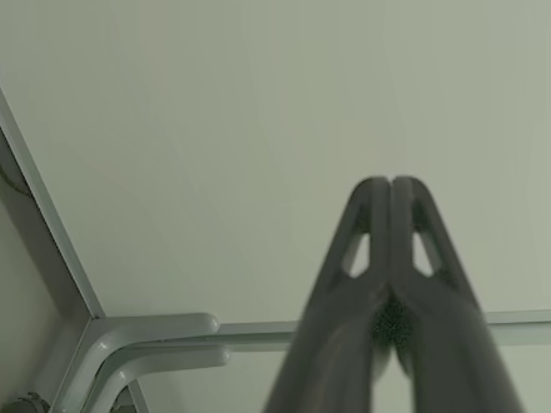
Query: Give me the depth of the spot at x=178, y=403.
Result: 109.4 centimetres
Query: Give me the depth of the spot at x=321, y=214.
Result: 77.9 centimetres
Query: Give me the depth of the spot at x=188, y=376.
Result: 104.0 centimetres
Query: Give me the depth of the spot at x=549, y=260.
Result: 77.3 centimetres
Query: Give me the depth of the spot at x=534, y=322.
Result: 85.6 centimetres
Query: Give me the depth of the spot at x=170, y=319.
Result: 94.5 centimetres
